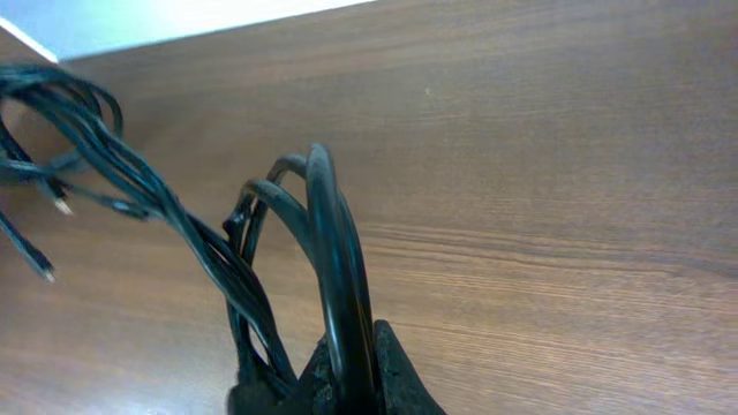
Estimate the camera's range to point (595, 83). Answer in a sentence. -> Along the camera's viewing axis, point (595, 83) is 41.8 cm out.
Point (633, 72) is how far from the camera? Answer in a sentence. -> The image puts point (633, 72) at a depth of 40.9 cm.
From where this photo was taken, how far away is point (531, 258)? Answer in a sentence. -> The distance between the lens and point (531, 258) is 36.4 cm.
